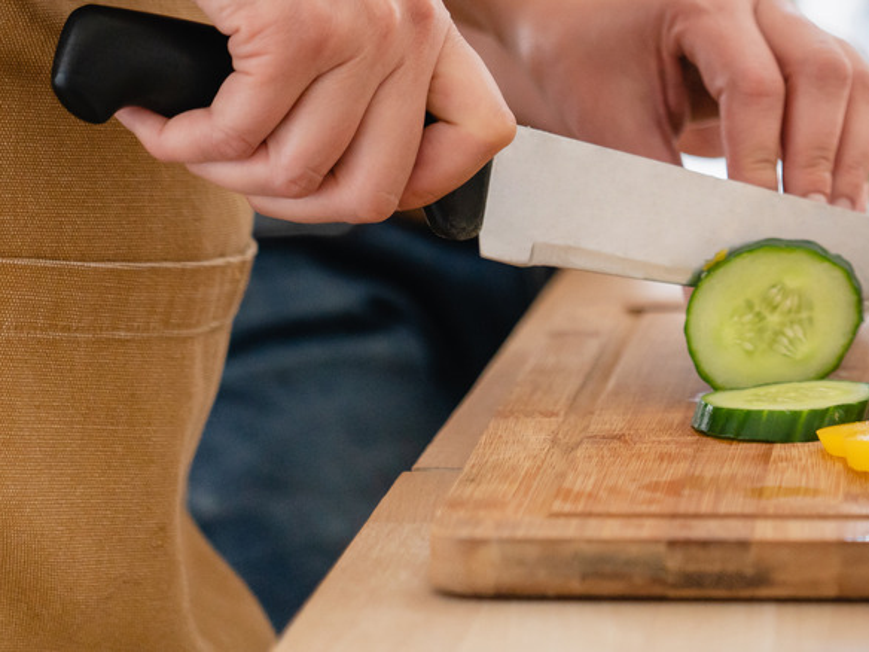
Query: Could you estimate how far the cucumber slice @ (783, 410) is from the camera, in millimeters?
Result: The cucumber slice @ (783, 410) sits about 466 millimeters away.
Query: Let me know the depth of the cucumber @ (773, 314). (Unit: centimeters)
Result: 51.9 centimeters from the camera.
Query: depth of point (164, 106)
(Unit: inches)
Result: I'd say 16.4 inches.
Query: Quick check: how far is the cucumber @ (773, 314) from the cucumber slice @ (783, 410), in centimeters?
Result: Looks like 5.9 centimeters.
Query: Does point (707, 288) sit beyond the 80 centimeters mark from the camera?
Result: Nope.
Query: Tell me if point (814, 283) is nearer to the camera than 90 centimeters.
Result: Yep.
